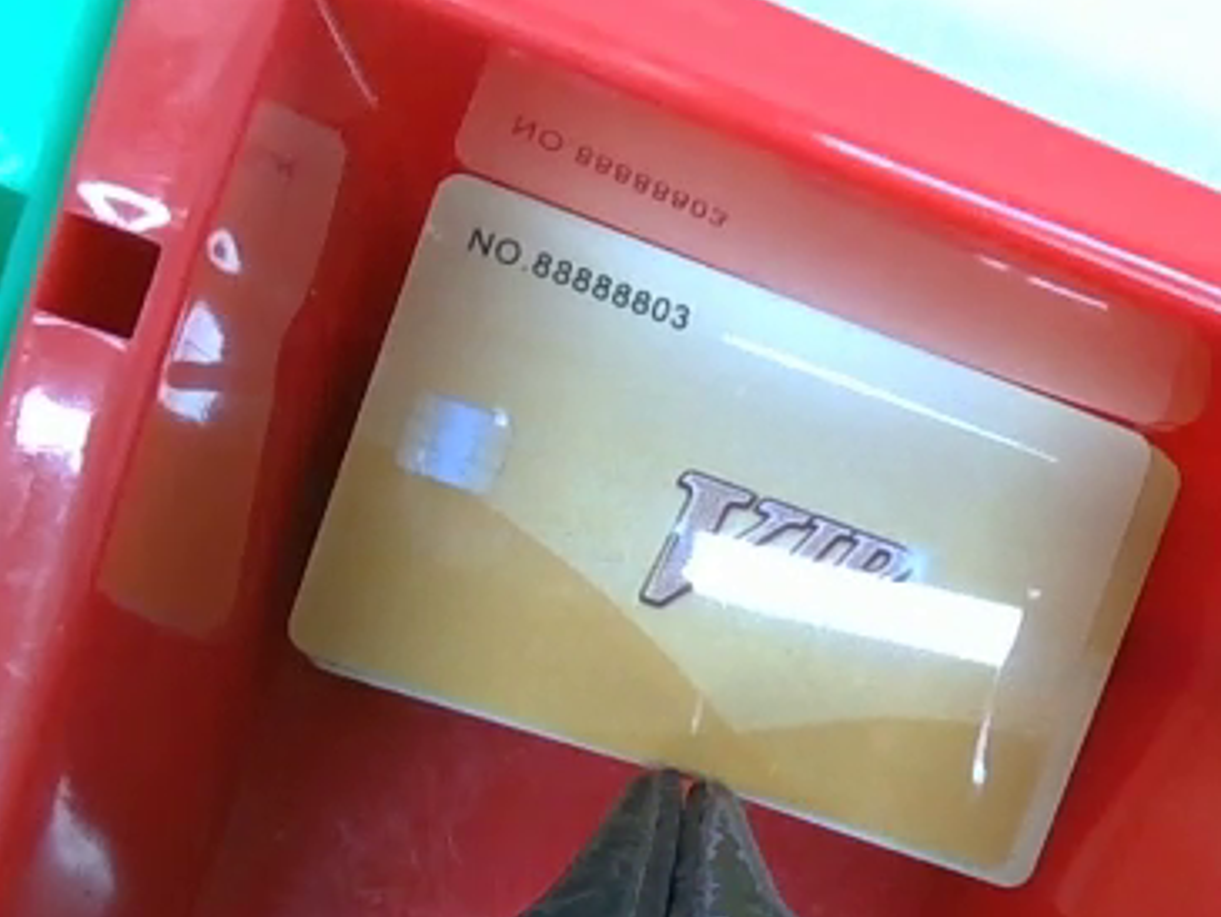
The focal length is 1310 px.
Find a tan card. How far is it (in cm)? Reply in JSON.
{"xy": [670, 517], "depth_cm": 14.3}
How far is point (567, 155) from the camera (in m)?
0.115
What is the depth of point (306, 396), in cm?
12.9
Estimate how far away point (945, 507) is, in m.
0.147
